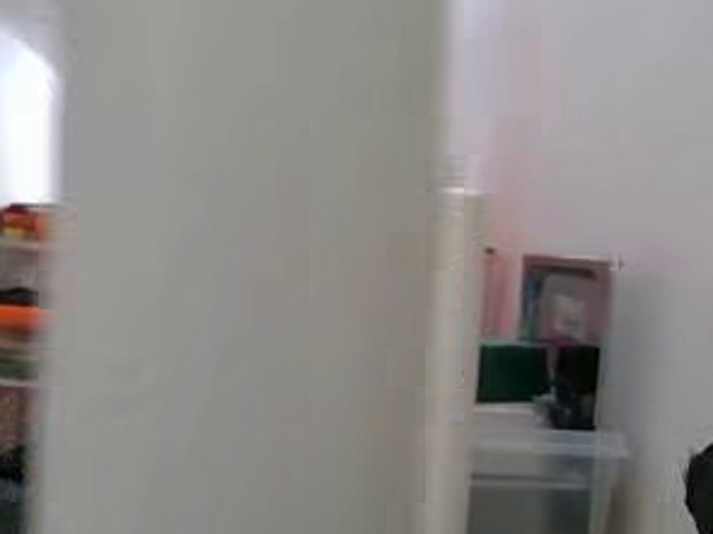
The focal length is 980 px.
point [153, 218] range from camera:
6.3 cm.
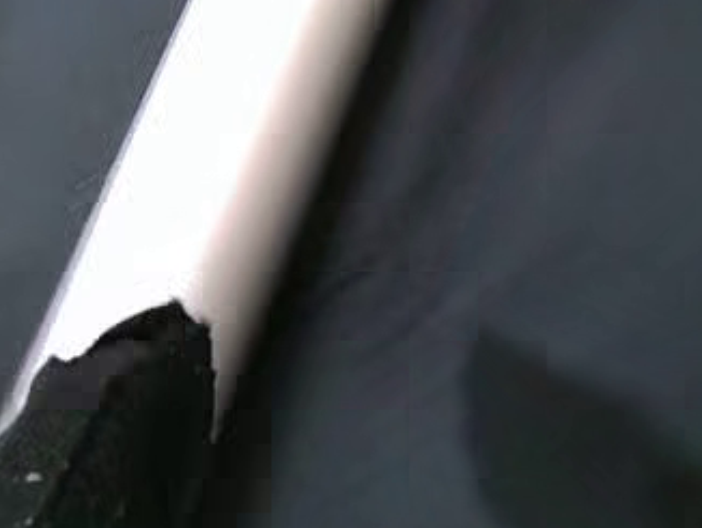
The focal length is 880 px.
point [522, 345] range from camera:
13.8 cm.
